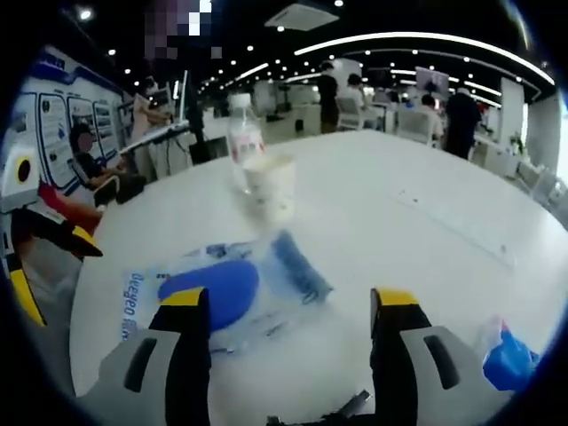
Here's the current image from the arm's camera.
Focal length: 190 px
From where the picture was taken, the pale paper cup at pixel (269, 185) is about 23 centimetres away.
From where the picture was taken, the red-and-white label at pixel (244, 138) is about 28 centimetres away.
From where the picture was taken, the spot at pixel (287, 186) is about 24 centimetres away.
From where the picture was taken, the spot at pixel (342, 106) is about 243 centimetres away.
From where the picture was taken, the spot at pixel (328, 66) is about 258 centimetres away.
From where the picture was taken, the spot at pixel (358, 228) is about 23 centimetres away.
